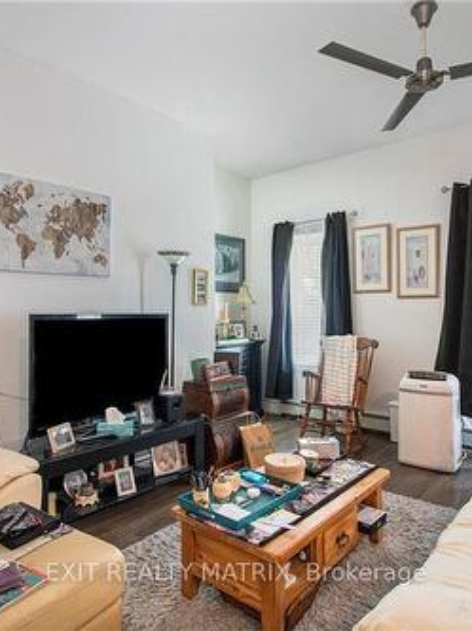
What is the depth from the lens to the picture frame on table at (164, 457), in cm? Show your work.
Edge pixels: (166, 443), (166, 475)
Physical span across the view ≈ 21.5 cm
Span in the image = 475 - 443 = 32 px
Focal length ≈ 470 px
Depth = focal length × physical span / span in the image = 470 × 21.5 / 32 = 315.8 cm
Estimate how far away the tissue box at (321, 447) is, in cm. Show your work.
Edge pixels: (297, 447), (340, 447)
Physical span across the view ≈ 21.9 cm
Span in the image = 340 - 297 = 43 px
Depth = focal length × physical span / span in the image = 470 × 21.9 / 43 = 239.4 cm
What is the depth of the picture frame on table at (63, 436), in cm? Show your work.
Edge pixels: (48, 442), (74, 434)
Physical span across the view ≈ 15.3 cm
Span in the image = √((74 - 48)² + (442 - 434)²) = 27 px
Depth = focal length × physical span / span in the image = 470 × 15.3 / 27 = 266.3 cm
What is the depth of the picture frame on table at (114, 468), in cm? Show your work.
Edge pixels: (97, 473), (129, 464)
Physical span across the view ≈ 20.5 cm
Span in the image = √((129 - 97)² + (473 - 464)²) = 33 px
Depth = focal length × physical span / span in the image = 470 × 20.5 / 33 = 292.0 cm
